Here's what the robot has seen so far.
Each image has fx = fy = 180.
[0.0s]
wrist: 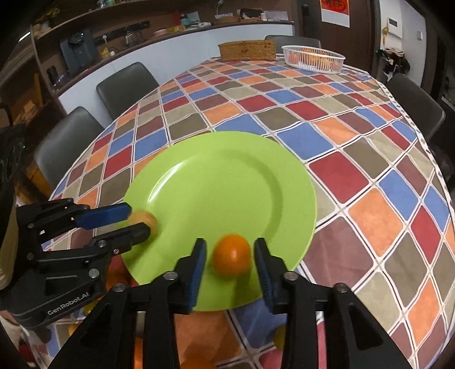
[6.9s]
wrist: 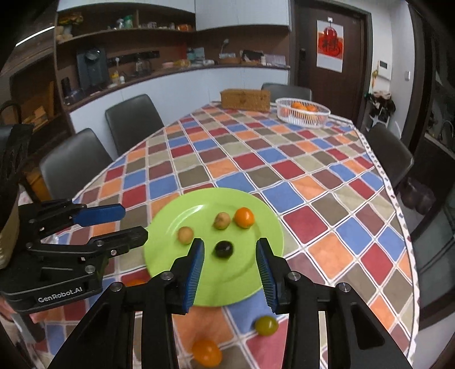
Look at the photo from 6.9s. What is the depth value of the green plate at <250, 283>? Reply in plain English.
Around 20.5 cm.
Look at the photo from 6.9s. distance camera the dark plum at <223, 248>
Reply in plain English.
About 23.8 cm from the camera.
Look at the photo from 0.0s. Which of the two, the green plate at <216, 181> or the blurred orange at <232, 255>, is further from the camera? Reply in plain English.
The green plate, I'd say.
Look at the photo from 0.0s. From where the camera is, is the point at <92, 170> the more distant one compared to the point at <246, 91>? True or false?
False
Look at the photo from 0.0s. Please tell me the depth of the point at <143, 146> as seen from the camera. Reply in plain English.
That's 29.3 cm.
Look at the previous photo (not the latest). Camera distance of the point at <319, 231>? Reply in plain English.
Maybe 15.6 cm.
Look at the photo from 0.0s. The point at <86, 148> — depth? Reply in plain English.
Roughly 58.3 cm.
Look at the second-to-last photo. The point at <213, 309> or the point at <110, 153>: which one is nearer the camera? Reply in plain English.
The point at <213, 309> is in front.
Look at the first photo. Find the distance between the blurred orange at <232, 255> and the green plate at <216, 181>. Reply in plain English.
They're about 11.4 cm apart.
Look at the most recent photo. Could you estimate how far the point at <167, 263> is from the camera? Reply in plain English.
It's about 23.4 cm away.
